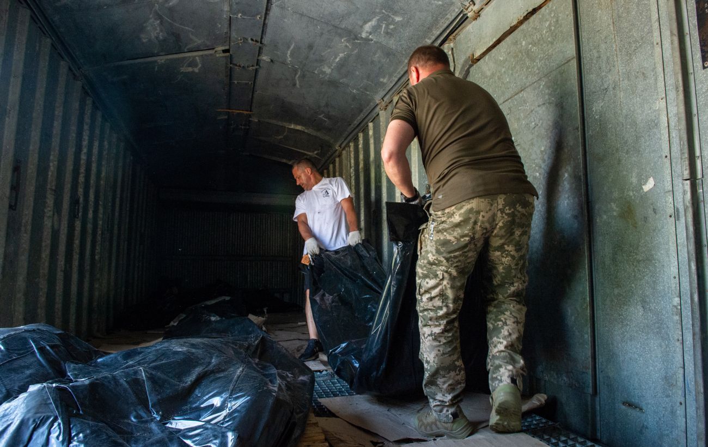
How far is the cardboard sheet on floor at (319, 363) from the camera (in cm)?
309.4
